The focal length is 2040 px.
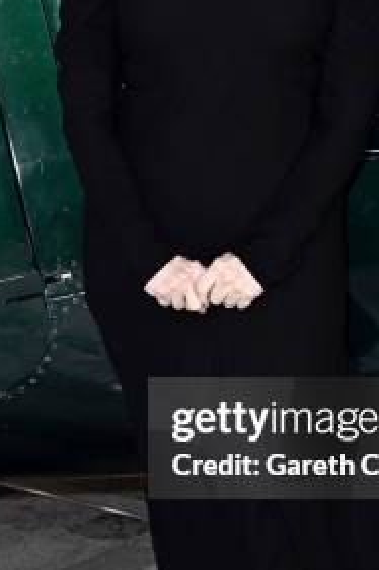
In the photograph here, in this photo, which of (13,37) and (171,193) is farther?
(13,37)

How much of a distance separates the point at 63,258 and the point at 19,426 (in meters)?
0.42

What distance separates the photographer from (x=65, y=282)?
182 inches

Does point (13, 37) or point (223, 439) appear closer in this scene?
point (223, 439)

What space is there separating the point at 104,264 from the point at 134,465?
1215 millimetres

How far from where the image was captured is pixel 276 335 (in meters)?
3.73

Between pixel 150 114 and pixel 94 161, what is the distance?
0.13m

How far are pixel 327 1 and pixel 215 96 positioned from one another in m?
0.27

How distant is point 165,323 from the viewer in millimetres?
3732

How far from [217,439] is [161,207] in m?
0.46

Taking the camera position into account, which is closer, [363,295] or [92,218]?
[92,218]

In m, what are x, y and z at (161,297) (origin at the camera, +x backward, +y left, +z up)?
(-3.62, 0.05, -0.02)

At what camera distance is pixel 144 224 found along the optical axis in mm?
3609

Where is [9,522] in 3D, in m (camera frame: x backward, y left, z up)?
(-5.74, 0.50, -0.66)

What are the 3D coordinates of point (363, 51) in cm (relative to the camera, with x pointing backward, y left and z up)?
(-364, -31, 42)

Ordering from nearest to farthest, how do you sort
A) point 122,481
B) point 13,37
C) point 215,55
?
point 215,55, point 13,37, point 122,481

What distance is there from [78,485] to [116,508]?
0.28 m

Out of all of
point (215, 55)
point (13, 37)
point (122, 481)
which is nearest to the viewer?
point (215, 55)

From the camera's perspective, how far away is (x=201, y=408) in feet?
12.3

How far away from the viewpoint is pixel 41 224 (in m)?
4.59

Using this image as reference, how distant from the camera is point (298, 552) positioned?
3.81 m

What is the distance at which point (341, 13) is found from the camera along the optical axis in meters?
3.64

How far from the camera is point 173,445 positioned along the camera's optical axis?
381 cm
